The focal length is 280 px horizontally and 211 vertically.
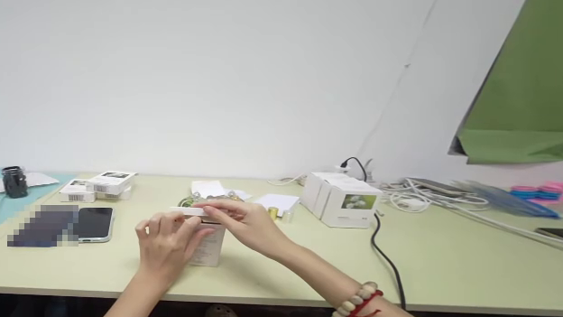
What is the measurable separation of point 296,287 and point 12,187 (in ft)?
2.018

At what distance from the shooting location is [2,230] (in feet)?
1.088

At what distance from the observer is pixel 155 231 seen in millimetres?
312

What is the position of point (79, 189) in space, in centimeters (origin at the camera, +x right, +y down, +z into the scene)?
(-42.7, 8.7, 51.6)

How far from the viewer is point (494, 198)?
100.4 cm

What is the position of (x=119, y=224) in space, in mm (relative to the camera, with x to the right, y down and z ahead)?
(-287, 163, 459)

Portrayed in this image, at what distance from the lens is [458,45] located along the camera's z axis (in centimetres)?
97.5

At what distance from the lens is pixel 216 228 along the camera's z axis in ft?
1.196

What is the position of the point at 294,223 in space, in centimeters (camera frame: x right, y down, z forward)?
(2.5, 17.5, 62.3)

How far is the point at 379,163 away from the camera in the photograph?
105.3cm

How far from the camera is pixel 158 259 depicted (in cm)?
30.8

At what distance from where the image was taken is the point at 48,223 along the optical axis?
1.261 ft

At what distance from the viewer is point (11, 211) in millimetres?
395
